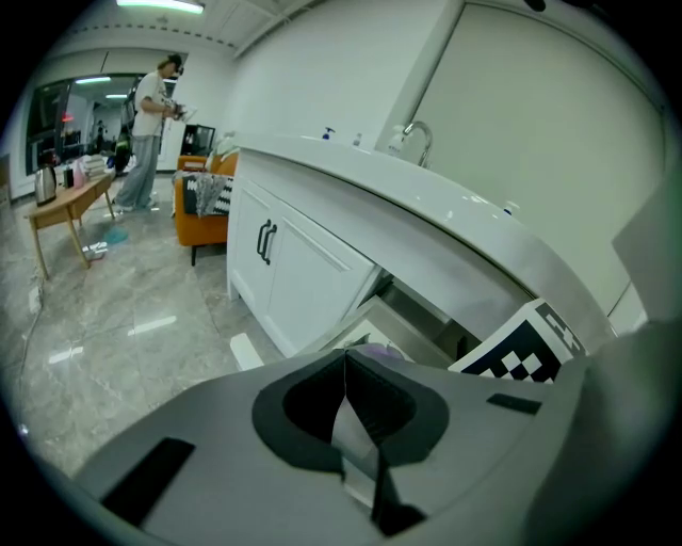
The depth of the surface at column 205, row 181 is 0.614 m.
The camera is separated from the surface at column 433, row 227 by 0.188 m.
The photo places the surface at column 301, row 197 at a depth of 0.311 m.
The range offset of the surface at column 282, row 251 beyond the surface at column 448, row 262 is 0.198 m.
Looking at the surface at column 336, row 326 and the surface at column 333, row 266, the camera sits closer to the surface at column 336, row 326.
